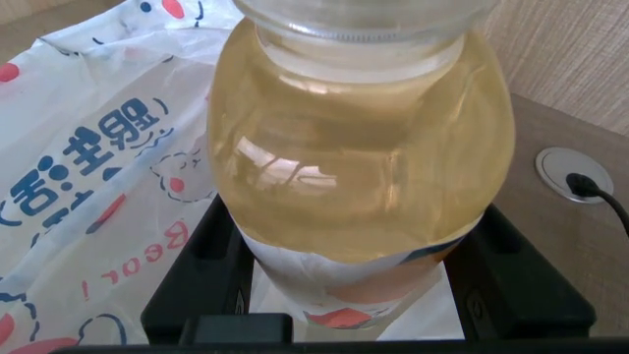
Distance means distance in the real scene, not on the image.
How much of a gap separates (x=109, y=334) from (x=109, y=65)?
15.1 centimetres

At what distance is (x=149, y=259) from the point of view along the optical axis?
19.1 centimetres

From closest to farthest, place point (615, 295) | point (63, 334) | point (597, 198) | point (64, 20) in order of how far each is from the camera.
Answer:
1. point (63, 334)
2. point (615, 295)
3. point (597, 198)
4. point (64, 20)

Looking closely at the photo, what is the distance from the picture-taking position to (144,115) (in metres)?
0.21

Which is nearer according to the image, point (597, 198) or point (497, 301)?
point (497, 301)

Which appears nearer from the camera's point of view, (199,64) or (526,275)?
(526,275)

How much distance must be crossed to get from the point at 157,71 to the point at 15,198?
103 millimetres

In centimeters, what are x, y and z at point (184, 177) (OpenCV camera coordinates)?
(-8.9, 0.2, 22.2)

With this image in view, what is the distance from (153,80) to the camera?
0.21m

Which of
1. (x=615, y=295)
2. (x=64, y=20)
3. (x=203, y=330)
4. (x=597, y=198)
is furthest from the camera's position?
(x=64, y=20)

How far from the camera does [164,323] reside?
0.222ft

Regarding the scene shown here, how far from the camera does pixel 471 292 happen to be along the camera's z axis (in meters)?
0.08

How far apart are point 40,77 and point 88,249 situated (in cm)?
9.2

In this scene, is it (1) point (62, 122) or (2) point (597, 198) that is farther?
(2) point (597, 198)

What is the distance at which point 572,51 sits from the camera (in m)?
0.27

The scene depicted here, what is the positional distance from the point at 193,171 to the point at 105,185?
2.18 inches

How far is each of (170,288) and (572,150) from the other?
1.145ft

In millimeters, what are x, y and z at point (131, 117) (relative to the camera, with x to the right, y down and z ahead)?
(-117, -37, 205)

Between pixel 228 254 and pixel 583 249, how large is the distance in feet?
0.87

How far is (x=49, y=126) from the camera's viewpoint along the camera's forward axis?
16.4cm

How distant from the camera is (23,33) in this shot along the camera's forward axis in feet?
1.19

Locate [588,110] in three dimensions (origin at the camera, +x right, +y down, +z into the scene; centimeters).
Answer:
(24.8, -5.8, 28.6)

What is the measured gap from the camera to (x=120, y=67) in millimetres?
191
